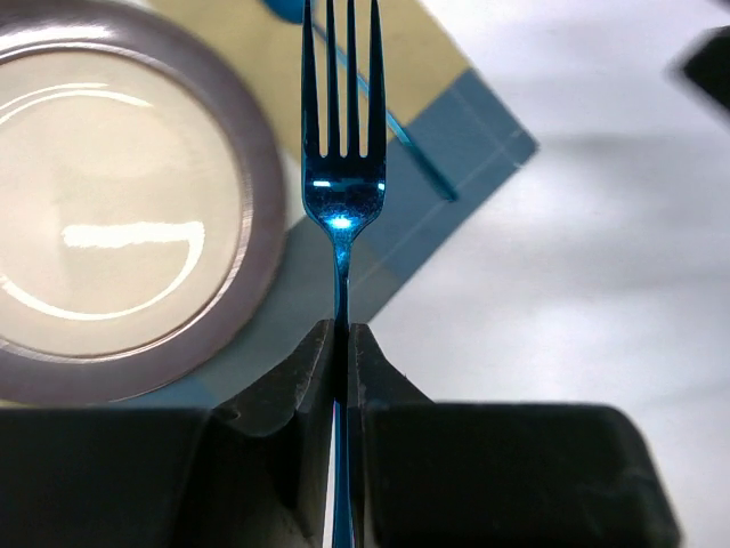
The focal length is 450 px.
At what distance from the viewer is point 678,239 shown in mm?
367

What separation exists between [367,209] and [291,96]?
0.199 metres

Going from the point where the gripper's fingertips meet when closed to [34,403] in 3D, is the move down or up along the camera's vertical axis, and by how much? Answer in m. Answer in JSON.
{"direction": "down", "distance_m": 0.048}

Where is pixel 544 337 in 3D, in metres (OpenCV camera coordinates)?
(0.139, 0.042, 0.334)

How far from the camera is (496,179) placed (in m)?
0.328

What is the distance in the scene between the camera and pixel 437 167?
0.317 meters

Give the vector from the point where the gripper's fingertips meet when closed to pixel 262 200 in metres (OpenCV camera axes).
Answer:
(-0.053, -0.066, 0.118)

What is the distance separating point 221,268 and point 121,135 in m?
0.098

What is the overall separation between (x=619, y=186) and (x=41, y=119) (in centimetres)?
40.4

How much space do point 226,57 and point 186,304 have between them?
0.522 feet

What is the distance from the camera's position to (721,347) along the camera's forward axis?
374mm

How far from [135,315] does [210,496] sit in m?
0.254

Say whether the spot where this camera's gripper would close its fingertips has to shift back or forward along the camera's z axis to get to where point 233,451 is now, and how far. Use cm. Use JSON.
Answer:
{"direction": "back", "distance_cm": 10.7}

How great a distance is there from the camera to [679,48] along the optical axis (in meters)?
0.372

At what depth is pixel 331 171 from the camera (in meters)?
0.127

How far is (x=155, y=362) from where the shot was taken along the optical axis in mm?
251

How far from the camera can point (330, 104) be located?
12.5 cm

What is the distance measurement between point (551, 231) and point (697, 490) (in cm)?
25.1

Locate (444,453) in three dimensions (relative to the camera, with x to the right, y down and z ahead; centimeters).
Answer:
(0.6, 1.2, 3.2)

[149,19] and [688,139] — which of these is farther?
[688,139]

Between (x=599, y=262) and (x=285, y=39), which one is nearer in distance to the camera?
(x=285, y=39)

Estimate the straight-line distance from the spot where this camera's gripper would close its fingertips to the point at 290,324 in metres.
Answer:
0.146

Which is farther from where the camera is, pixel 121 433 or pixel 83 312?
pixel 83 312

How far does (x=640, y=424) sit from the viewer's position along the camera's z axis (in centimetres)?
35.3

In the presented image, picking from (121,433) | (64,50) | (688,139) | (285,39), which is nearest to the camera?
(121,433)

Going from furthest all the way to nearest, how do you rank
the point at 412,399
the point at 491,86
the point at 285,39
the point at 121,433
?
the point at 491,86, the point at 285,39, the point at 412,399, the point at 121,433

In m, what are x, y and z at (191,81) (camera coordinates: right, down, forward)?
(-0.100, -0.119, 0.262)
